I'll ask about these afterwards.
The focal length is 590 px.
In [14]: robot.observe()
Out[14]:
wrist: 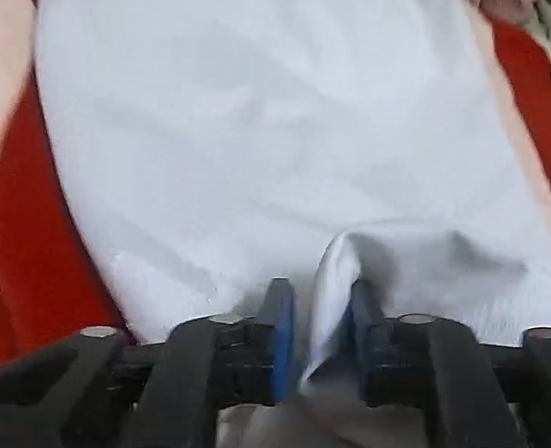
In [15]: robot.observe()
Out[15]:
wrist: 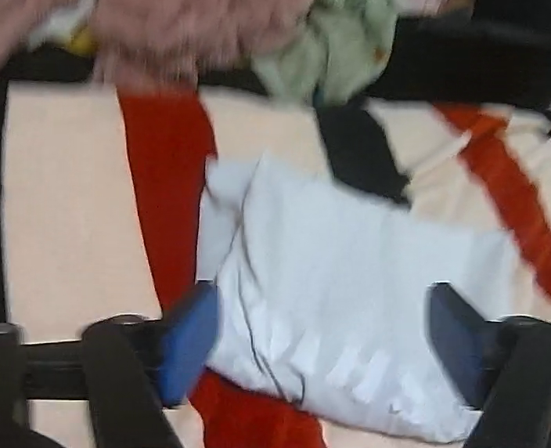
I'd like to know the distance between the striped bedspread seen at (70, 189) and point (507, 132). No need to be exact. 53 cm
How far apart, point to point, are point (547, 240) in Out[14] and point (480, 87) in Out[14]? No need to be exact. 14 cm
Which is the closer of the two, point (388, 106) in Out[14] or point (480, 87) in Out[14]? Point (388, 106) in Out[14]
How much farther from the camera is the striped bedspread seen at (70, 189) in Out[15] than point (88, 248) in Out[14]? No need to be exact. 25 cm
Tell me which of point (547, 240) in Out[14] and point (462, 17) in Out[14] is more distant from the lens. Point (462, 17) in Out[14]
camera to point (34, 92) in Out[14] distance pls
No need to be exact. 24 cm
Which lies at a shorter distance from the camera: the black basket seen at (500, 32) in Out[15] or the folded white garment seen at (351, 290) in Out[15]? The folded white garment
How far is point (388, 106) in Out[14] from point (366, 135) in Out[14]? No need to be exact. 4 cm
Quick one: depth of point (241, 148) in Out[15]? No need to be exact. 56 cm
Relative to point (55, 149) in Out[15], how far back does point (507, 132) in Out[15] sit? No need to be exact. 22 cm
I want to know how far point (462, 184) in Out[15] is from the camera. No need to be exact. 62 cm
